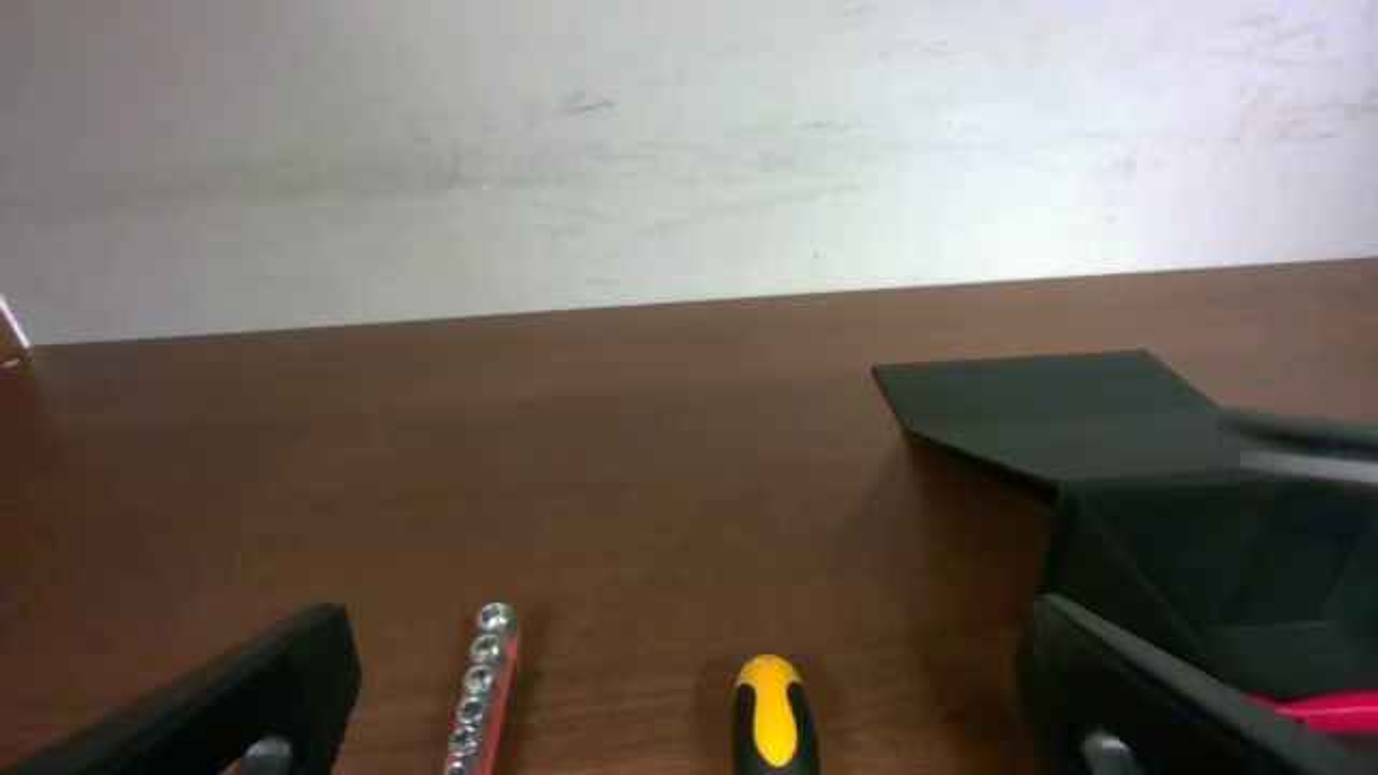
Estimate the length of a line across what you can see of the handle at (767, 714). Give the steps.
Real span: about 2.6 cm
Endpoints: (735, 714), (810, 714)
Span in the image = 810 - 735 = 75 px
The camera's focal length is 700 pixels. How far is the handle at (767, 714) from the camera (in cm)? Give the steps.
Depth = focal length * real span / span in the image = 700 * 2.6 / 75 = 24.3 cm
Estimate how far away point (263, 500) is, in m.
0.396
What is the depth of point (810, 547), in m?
0.349
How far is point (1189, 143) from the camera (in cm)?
57.8
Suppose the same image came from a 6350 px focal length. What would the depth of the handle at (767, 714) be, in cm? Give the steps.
Depth = focal length * real span / span in the image = 6350 * 2.6 / 75 = 220.1 cm
